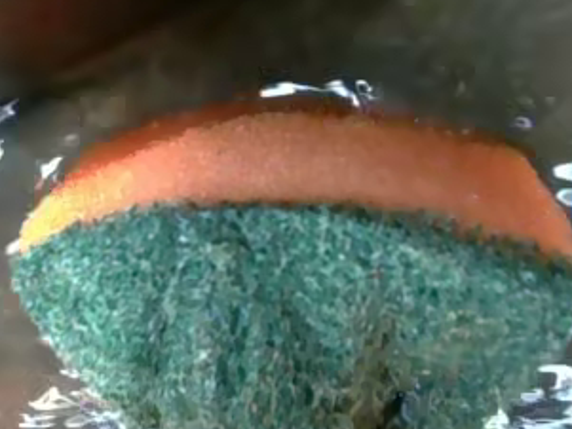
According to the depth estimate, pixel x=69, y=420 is 9.8 centimeters from the camera.
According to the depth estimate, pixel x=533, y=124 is 7.7 centimeters from the camera.
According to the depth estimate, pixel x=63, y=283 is 7.2 centimeters from the camera.
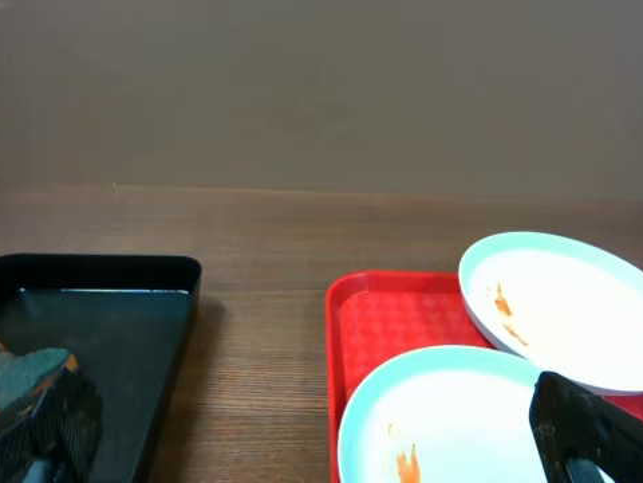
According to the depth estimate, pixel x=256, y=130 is 57.9 centimeters from the camera.
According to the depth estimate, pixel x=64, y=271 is 37.6 centimeters from the camera.
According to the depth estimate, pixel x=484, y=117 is 57.3 centimeters from the camera.
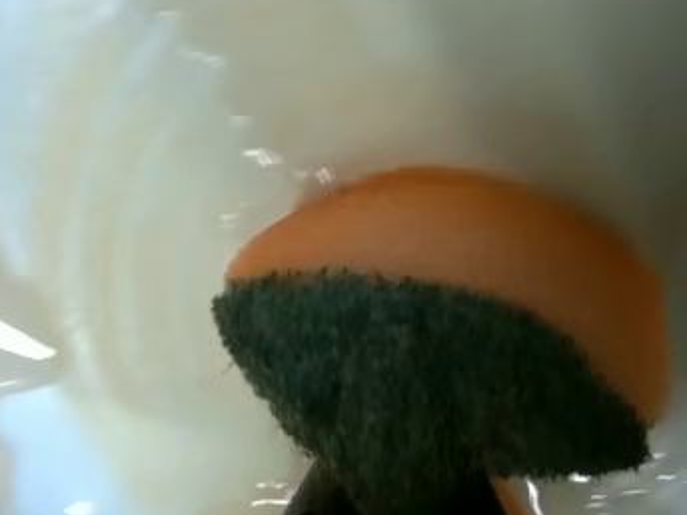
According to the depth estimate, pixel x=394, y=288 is 7.7 centimeters from the camera.
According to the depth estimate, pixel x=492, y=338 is 7.7 centimeters from the camera.
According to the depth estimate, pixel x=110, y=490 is 10.8 centimeters from the camera.
